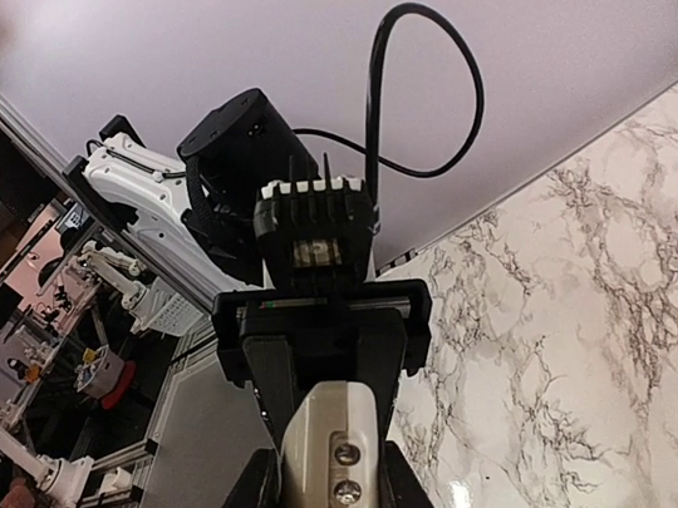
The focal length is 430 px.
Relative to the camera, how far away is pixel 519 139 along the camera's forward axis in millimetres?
623

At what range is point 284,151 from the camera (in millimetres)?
223

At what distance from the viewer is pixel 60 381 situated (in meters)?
2.61

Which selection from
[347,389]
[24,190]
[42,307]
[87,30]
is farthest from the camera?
[42,307]

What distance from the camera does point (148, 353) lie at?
2.47 m

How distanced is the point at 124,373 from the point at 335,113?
223.8cm

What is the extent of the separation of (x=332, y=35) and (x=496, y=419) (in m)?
0.51

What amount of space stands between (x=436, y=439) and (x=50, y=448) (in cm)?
313.8

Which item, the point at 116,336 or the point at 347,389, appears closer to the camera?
the point at 347,389

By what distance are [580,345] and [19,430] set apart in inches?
119.71

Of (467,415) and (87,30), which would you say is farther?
(87,30)

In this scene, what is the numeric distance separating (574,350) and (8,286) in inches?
144.66

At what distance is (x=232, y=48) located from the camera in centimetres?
54.8

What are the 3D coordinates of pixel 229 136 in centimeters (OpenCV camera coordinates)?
(-5.5, -5.9, 20.7)

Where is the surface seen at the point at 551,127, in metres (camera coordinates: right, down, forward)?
(0.339, -0.198, 0.610)

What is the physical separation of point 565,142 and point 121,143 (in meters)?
0.61

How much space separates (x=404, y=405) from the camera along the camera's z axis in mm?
469

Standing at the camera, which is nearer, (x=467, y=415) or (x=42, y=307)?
(x=467, y=415)

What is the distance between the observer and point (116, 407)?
2.18 m

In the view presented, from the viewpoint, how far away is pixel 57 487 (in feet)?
2.48

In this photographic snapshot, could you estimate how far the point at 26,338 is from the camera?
8.376ft

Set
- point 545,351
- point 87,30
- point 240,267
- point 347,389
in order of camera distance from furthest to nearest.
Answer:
point 87,30 → point 545,351 → point 240,267 → point 347,389

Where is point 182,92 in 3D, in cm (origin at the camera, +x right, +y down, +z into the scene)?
(-23.1, -24.1, 58.3)
